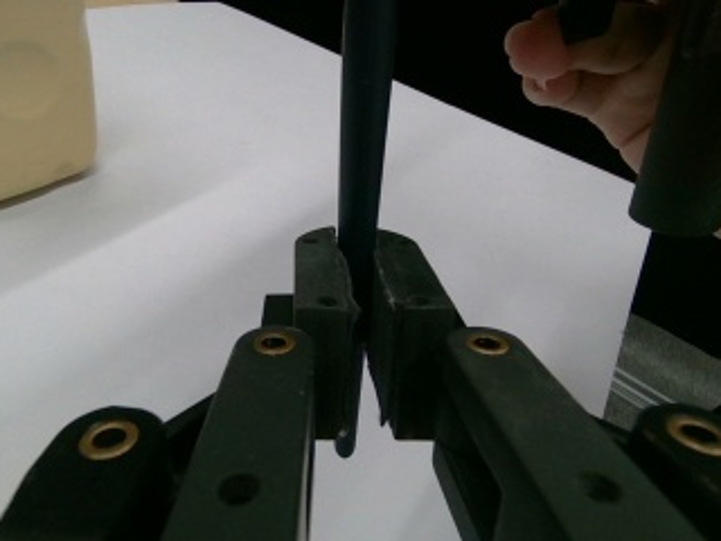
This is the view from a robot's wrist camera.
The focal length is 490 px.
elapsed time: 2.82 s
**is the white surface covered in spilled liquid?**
no, it looks dry

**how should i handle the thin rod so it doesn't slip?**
keep a firm, steady grip on it

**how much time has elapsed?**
2.82 s

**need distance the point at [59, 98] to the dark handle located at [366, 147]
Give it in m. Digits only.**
0.20

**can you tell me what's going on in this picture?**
a dark gripper is holding a thin dark rod above a white surface, with a pale yellowish object on the left and a person's hand near a dark cylinder on the right.

